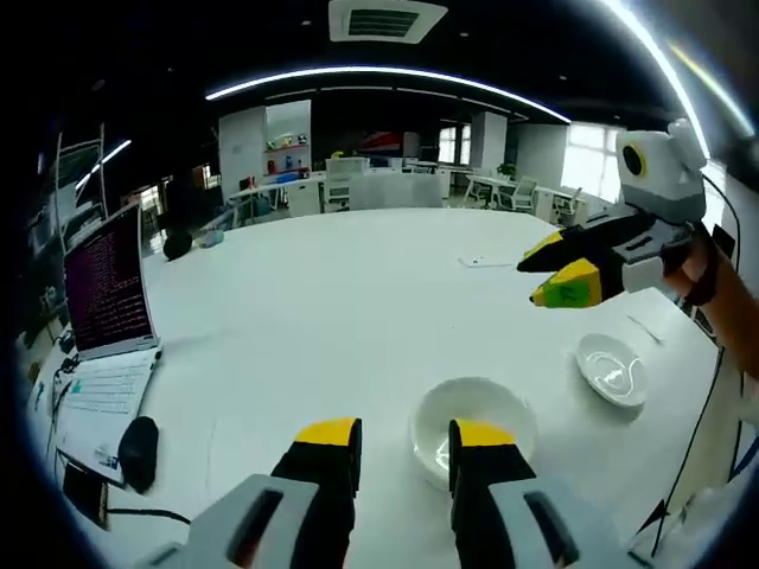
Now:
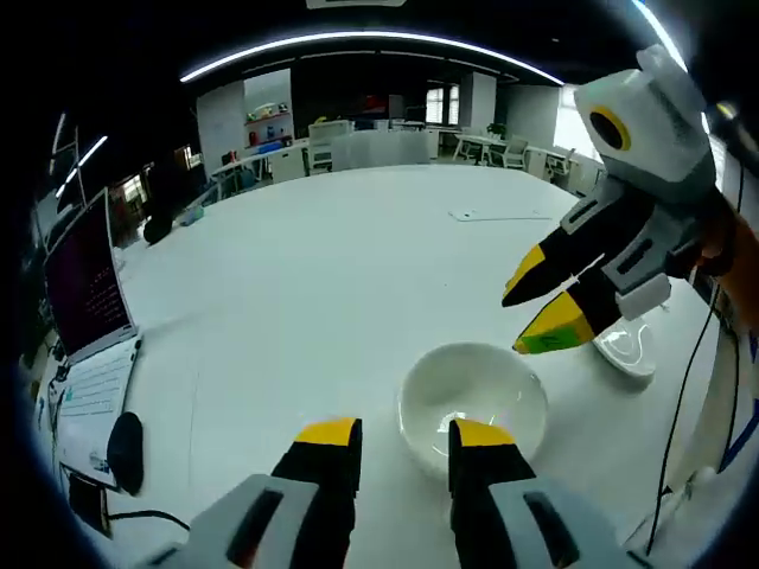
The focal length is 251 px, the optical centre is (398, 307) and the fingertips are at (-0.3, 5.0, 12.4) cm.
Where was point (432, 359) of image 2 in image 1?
[442, 389]
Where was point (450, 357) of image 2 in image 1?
[457, 387]
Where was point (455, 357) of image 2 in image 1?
[462, 387]
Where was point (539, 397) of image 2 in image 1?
[531, 427]
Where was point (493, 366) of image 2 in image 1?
[493, 397]
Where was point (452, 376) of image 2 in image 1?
[458, 403]
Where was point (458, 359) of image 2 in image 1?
[464, 389]
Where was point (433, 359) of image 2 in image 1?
[443, 389]
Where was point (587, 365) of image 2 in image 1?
[578, 399]
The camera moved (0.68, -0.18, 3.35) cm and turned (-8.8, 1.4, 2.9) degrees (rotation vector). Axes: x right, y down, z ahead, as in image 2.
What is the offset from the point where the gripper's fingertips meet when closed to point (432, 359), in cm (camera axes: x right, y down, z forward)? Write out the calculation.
Match in image 1: (442, 389)
Lens distortion: too large to triangulate
Depth by eye ~ 16.9 cm
Right of the camera = (x - centre x) * depth / focal length = (432 - 398) * 16.9 / 251 = 2.3 cm
Down from the camera = (y - centre y) * depth / focal length = (359 - 307) * 16.9 / 251 = 3.5 cm
Offset = (right, down, depth) - fingertips = (2.3, 3.5, 16.9) - (-0.3, 5.0, 12.4) = (2.6, -1.5, 4.5) cm
If I closed now, would that point be between the fingertips? no
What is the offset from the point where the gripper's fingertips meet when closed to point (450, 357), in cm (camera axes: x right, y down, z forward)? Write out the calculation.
Match in image 1: (457, 387)
Lens distortion: too large to triangulate
Depth by eye ~ 17.1 cm
Right of the camera = (x - centre x) * depth / focal length = (450 - 398) * 17.1 / 251 = 3.5 cm
Down from the camera = (y - centre y) * depth / focal length = (357 - 307) * 17.1 / 251 = 3.4 cm
Offset = (right, down, depth) - fingertips = (3.5, 3.4, 17.1) - (-0.3, 5.0, 12.4) = (3.8, -1.6, 4.7) cm
If I closed now, would that point be between the fingertips? no
